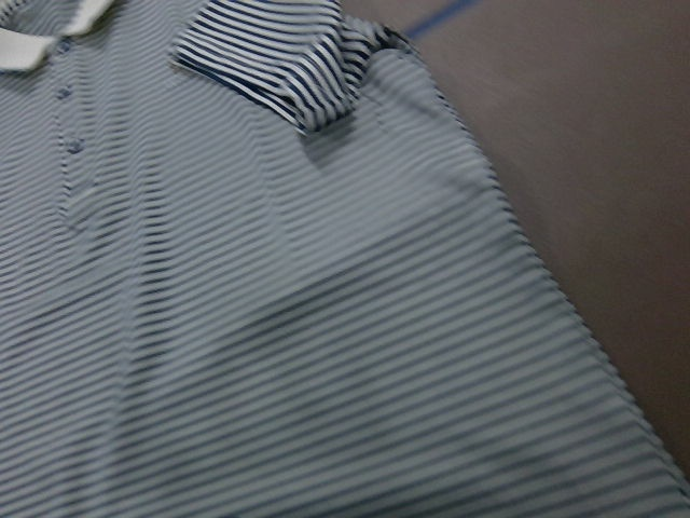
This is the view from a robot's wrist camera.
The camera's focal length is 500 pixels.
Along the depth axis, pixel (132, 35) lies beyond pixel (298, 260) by 11.5 centimetres.
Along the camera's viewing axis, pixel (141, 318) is 29.0 centimetres out.
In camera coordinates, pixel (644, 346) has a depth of 20.9 centimetres.
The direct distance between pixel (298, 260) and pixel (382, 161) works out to 7.2 centimetres.
